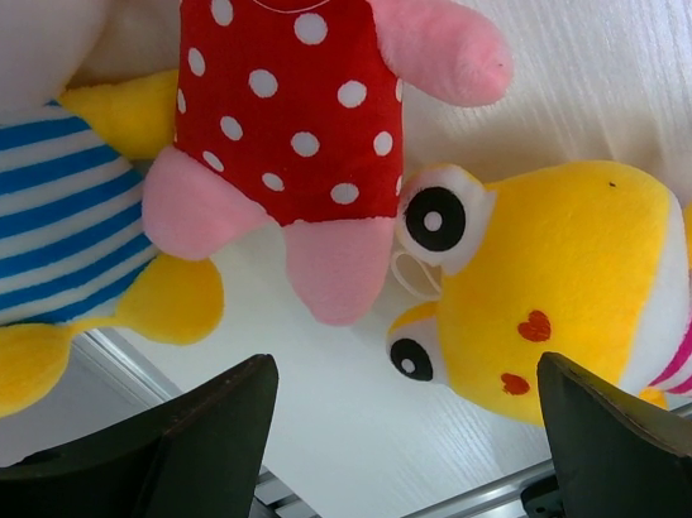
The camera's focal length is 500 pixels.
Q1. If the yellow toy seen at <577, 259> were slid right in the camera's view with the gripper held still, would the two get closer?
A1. No.

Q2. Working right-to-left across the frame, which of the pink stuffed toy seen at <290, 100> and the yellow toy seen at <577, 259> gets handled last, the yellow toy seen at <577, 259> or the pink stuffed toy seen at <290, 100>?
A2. The pink stuffed toy.

